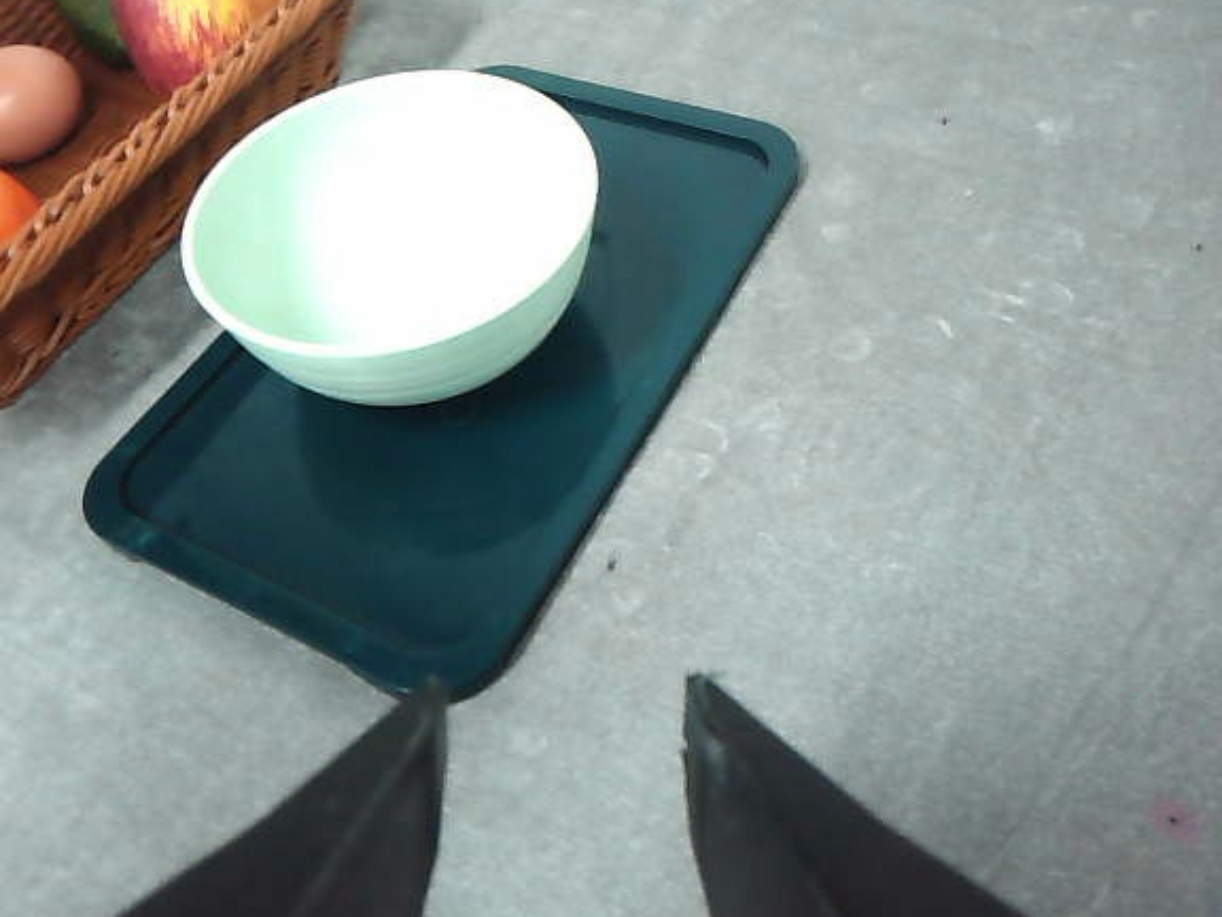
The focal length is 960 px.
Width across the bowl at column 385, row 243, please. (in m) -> ~0.128 metres.
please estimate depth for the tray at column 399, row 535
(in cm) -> ~30.6 centimetres.
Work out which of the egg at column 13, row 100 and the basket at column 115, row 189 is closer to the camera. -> The basket.
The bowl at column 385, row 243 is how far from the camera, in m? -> ~0.357 metres.
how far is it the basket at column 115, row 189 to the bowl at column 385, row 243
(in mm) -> ~92 millimetres.
